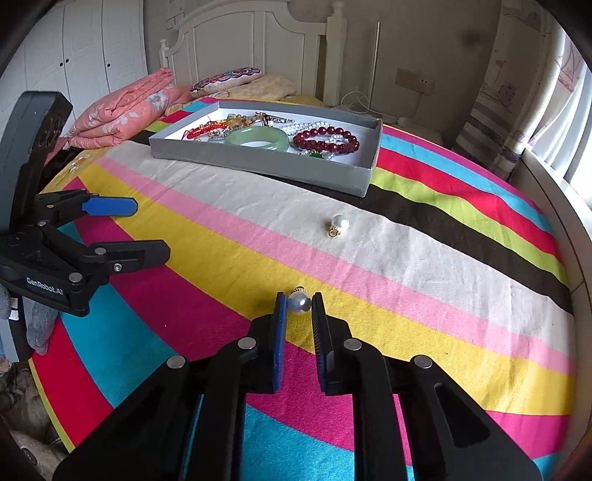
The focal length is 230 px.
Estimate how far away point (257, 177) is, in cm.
22.4
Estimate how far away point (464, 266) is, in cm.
15.6
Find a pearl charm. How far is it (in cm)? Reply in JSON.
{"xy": [299, 301], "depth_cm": 12.3}
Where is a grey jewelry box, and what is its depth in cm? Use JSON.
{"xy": [348, 174], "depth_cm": 19.0}
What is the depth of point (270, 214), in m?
0.188
